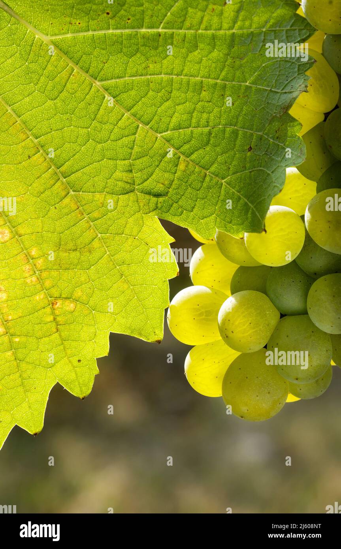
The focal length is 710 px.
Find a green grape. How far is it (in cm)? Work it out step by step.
Position in the image: (253, 388)
Edges: (239, 356), (268, 419)
Span in the image = sqrt((268 - 239)^2 + (419 - 356)^2) = 69 px
Real span: about 1.5 cm
Distance from the camera = focal length * real span / span in the image = 710 * 1.5 / 69 = 15.4 cm
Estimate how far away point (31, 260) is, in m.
0.154
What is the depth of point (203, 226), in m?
0.143
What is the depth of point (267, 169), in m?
0.135
